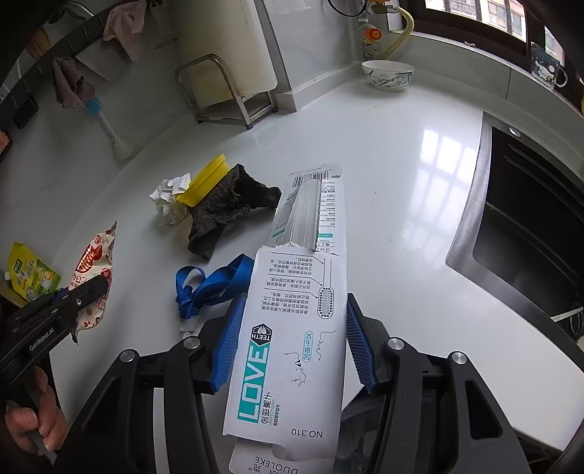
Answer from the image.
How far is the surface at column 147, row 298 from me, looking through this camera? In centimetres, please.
22.4 cm
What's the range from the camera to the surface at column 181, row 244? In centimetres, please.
25.3 cm
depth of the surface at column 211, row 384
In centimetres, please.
6.1 cm
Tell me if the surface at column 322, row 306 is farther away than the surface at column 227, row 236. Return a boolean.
false
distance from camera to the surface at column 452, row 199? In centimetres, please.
20.0 cm
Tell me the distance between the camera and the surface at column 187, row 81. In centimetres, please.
37.0 cm
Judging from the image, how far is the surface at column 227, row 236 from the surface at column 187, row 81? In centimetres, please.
43.1 cm
